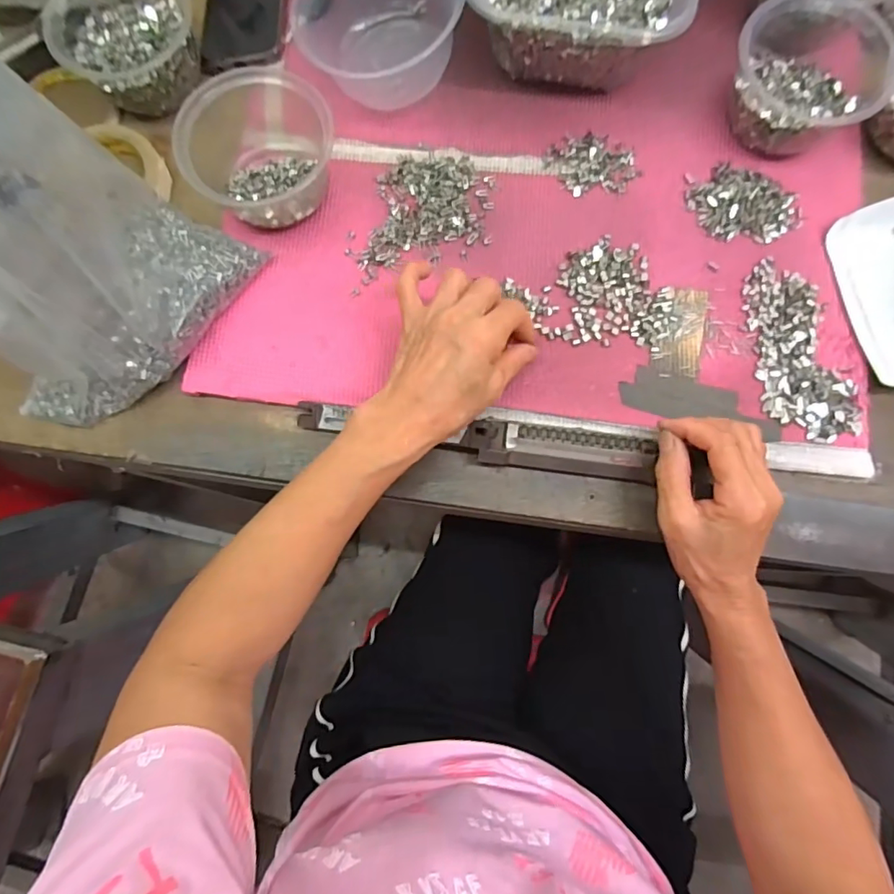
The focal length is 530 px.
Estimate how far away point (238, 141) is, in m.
0.38
